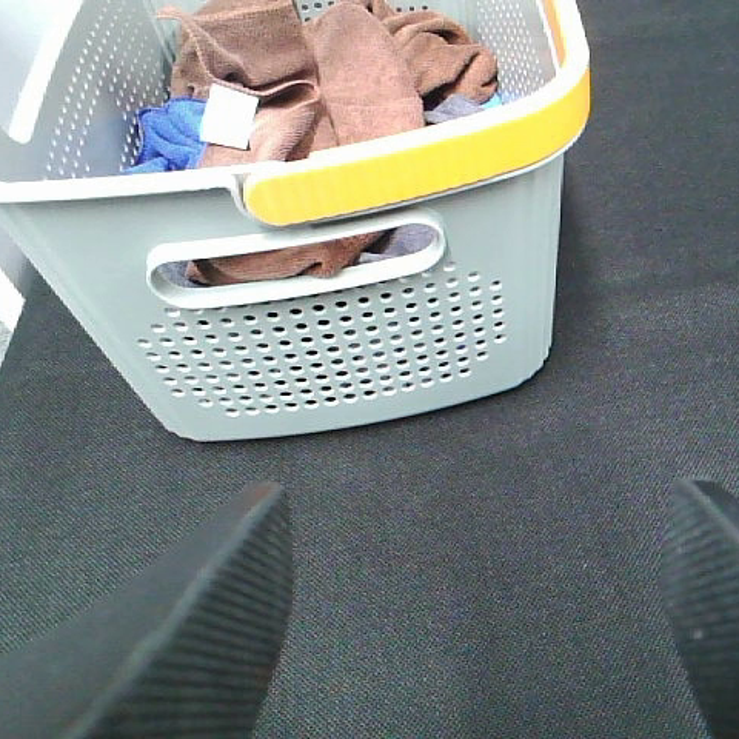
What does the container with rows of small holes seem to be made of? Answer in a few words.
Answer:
Hard plastic
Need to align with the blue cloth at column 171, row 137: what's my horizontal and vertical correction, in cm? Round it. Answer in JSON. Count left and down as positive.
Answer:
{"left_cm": 18, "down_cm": -2}
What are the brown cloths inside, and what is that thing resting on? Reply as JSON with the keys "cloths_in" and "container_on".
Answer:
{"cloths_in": "basket", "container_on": "dark fabric surface"}
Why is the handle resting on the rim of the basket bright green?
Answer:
The handle isn't green; it is yellow.
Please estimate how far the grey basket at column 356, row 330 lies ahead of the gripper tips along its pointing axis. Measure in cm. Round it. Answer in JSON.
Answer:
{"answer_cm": 24}
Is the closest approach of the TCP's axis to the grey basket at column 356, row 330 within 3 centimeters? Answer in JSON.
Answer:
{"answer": false}
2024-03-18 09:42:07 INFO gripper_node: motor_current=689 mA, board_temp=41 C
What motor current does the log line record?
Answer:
The log line records a motor current of 689 mA.
